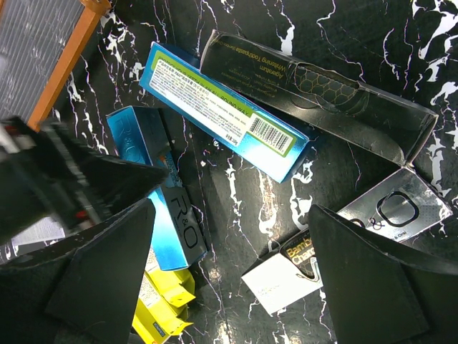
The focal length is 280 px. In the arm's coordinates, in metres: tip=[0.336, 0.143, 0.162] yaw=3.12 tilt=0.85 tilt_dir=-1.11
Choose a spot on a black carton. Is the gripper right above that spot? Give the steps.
Black carton: pixel (383, 123)
Going straight down, the gripper lands at: (300, 174)
Offset right in the image ≈ 0.071 m
Offset up in the image ≈ 0.048 m
Image right, in the arm's axes = (cos(yaw), sin(yaw)) = (cos(3.12), sin(3.12)) = (-1.000, 0.022)
Image up, in the arm's axes = (-sin(yaw), cos(yaw)) = (-0.022, -1.000)
Move = offset right × image right + offset up × image up = 0.071 × (-1.000, 0.022) + 0.048 × (-0.022, -1.000) = (-0.072, -0.046) m
Target = tip + move = (0.336, 0.143) + (-0.072, -0.046) = (0.264, 0.097) m
Distance to move = √((-0.072)² + (-0.046)²) = 0.085 m
Lined up (within 0.02 m)? 0.085 ≥ 0.02, so no
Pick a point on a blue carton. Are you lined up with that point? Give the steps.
Blue carton: pixel (139, 134)
Going straight down, the gripper lands at: (300, 174)
Offset right in the image ≈ -0.160 m
Offset up in the image ≈ 0.042 m
Image right, in the arm's axes = (cos(yaw), sin(yaw)) = (cos(3.12), sin(3.12)) = (-1.000, 0.022)
Image up, in the arm's axes = (-sin(yaw), cos(yaw)) = (-0.022, -1.000)
Move = offset right × image right + offset up × image up = -0.160 × (-1.000, 0.022) + 0.042 × (-0.022, -1.000) = (0.159, -0.046) m
Target = tip + move = (0.336, 0.143) + (0.159, -0.046) = (0.495, 0.097) m
Distance to move = √(0.159² + (-0.046)²) = 0.166 m
Lined up (within 0.02 m)? 0.166 ≥ 0.02, so no
